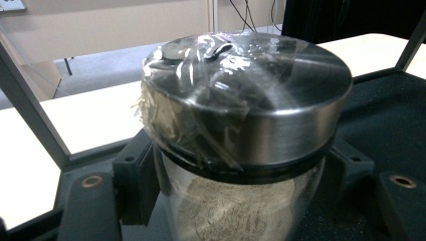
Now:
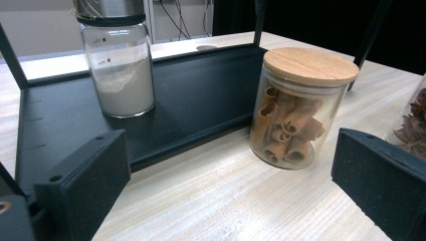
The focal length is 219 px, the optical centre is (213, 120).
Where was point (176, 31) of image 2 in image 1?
[240, 22]
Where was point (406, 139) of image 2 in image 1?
out of view
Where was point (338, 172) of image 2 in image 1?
on the gripper
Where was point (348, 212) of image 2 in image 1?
out of view
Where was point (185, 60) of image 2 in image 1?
hidden
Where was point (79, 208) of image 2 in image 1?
on the gripper
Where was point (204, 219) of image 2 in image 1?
out of view
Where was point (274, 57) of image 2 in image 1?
out of view
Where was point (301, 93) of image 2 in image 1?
out of view
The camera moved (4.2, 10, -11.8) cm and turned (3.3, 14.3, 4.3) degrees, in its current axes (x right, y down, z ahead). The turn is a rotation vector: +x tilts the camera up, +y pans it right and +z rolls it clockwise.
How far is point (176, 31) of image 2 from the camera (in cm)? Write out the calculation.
Match in image 1: (240, 22)
Lens distortion: small
Without the rotation = (240, 22) rotated by (-3.3, -14.3, -4.3) degrees = (178, 37)
Disparity in y = 37 - 31 = 6 px, too small to triangulate
Depth by eye ≈ 188.5 cm
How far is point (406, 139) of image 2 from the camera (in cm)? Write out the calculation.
Match in image 1: out of view, so can't triangulate
Depth by eye ≈ 23.3 cm
